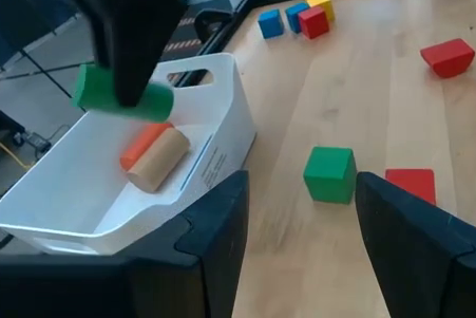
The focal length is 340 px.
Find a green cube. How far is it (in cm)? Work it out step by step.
Pixel: (329, 172)
Edge pixels: (328, 202), (330, 147)
Apparent span = √((330 - 328)² + (202 - 147)²) = 55 px
Actual span ≈ 4.1 cm
Depth = focal length · actual span / apparent span = 340 · 4.1 / 55 = 25.3 cm
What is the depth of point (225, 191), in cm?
8.8
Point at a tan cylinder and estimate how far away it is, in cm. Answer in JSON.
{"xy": [157, 157], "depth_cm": 31.9}
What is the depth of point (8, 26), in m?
4.103
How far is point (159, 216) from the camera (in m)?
0.211
